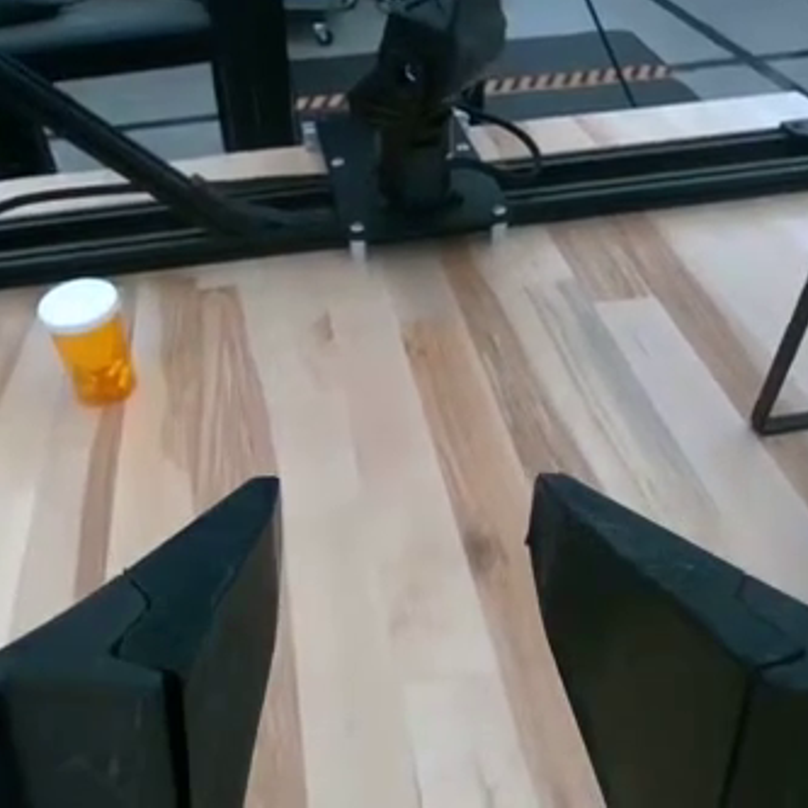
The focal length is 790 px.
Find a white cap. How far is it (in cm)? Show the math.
Position in the image: (78, 306)
Edges: (40, 306), (117, 306)
Apparent size = 117 − 40 = 77 px
True size ≈ 4.5 cm
Distance = focal length × true size ÷ apparent size = 790 × 4.5 ÷ 77 = 46.2 cm
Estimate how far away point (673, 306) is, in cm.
52.0
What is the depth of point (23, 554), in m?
0.401
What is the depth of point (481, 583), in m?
0.372
